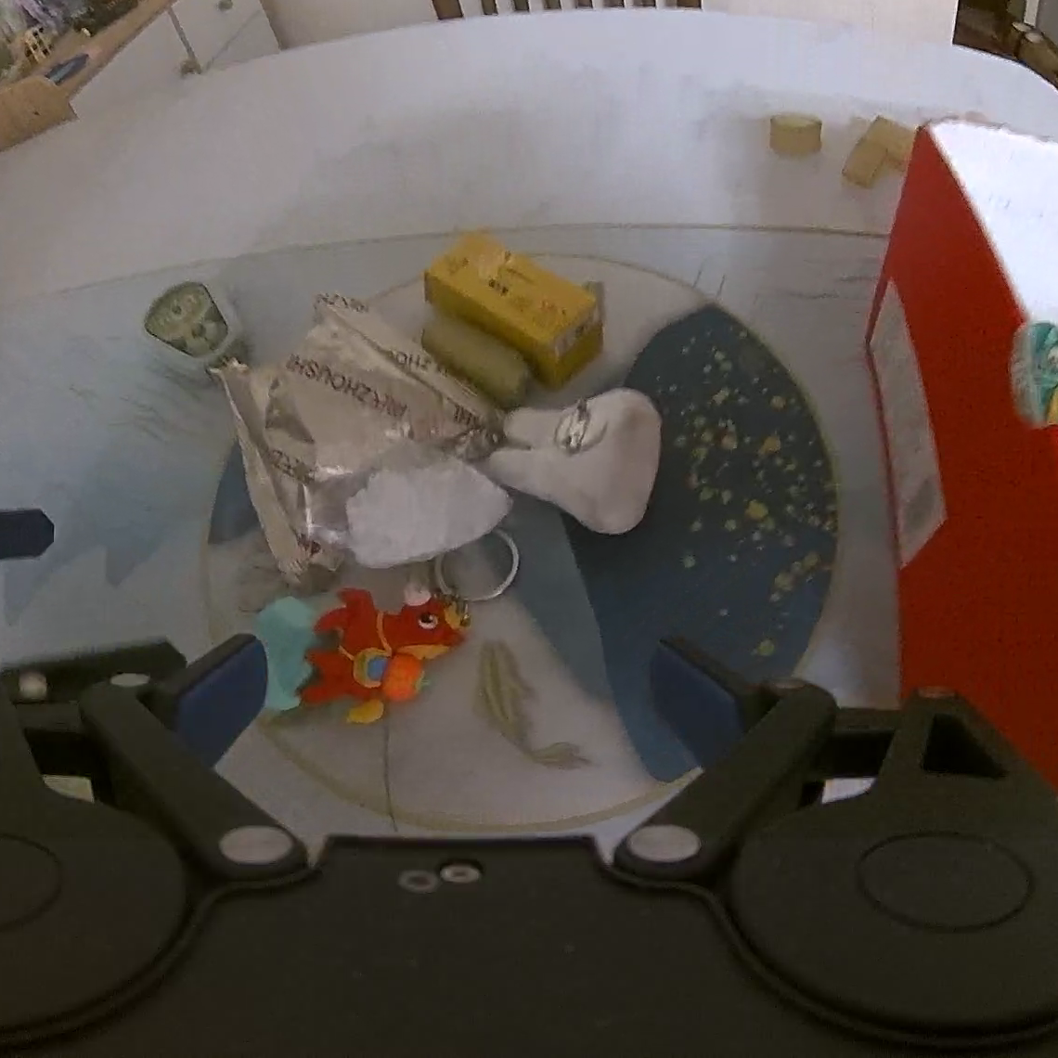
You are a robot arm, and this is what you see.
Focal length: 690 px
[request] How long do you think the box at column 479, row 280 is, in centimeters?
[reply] 7.8
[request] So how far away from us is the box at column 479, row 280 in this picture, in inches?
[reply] 10.9
